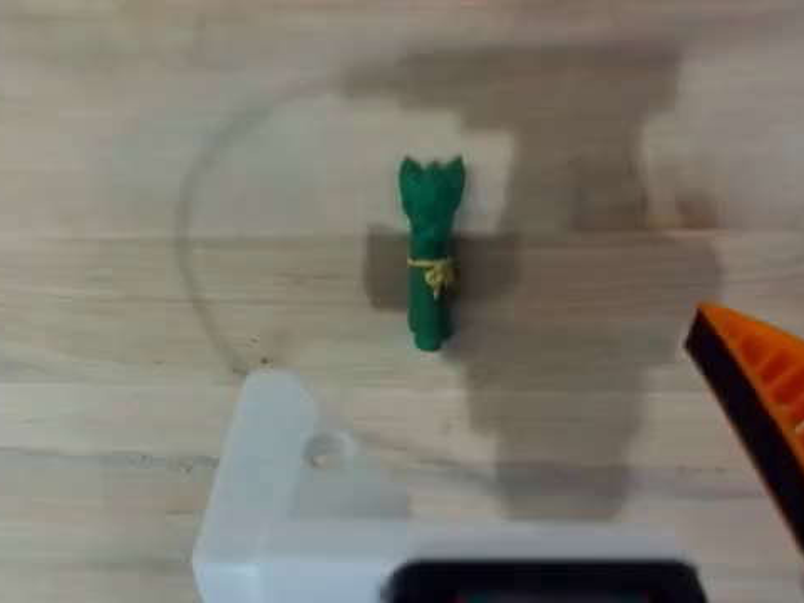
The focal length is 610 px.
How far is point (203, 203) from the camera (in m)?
0.350
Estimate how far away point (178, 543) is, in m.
0.404
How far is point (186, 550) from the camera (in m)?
0.404
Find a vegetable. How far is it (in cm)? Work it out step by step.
Pixel: (432, 252)
Opposite edges: (432, 161), (432, 350)
Size in pixels = 350 - 161 = 189 px
True size: about 9.8 cm
Distance from the camera = focal length * true size / size in pixels = 610 * 9.8 / 189 = 31.6 cm
